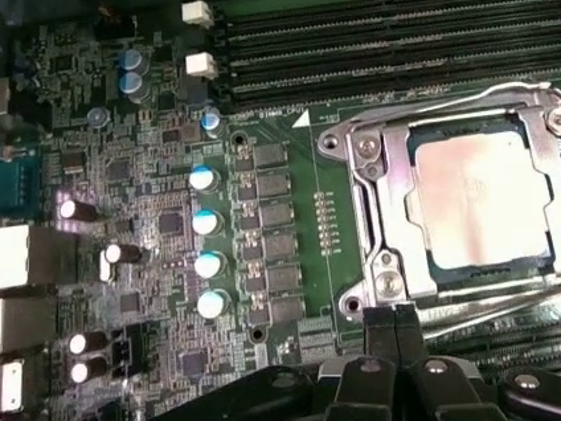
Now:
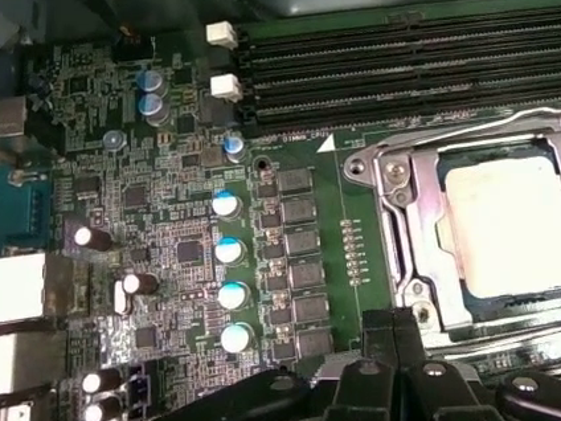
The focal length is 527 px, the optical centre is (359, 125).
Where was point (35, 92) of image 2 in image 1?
[21, 71]
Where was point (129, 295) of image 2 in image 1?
[112, 264]
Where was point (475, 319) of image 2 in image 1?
[440, 288]
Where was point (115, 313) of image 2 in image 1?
[101, 280]
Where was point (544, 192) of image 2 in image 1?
[513, 166]
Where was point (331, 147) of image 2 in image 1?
[306, 122]
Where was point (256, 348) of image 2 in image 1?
[232, 313]
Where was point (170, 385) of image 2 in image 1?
[152, 347]
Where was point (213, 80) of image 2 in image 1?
[188, 59]
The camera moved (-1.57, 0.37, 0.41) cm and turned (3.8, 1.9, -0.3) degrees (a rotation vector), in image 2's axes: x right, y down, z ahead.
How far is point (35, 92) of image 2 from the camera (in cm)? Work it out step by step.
Match in image 1: (21, 71)
Lens distortion: small
Without the rotation = (21, 71) rotated by (-3.8, -1.9, 0.3) degrees = (-2, 103)
Shift in x = -2 - 35 = -37 px
Pixels from centre = -2 - 359 = -361 px
Depth = (focal length × move right - pixels from centre × move ahead) / shift = (527 × (-1.57) - (-361) × 0.41) / (-37) = (-827.39 - (-148.01)) / (-37) = -679.38 / (-37) = 18.4 cm
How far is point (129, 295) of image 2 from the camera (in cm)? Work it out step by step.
Match in image 1: (112, 264)
Lens distortion: small
Without the rotation = (112, 264) rotated by (-3.8, -1.9, 0.3) degrees = (84, 303)
Shift in x = 84 - 129 = -45 px
Pixels from centre = 84 - 359 = -275 px
Depth = (focal length × move right - pixels from centre × move ahead) / shift = (527 × (-1.57) - (-275) × 0.41) / (-45) = (-827.39 - (-112.75)) / (-45) = -714.64 / (-45) = 15.9 cm
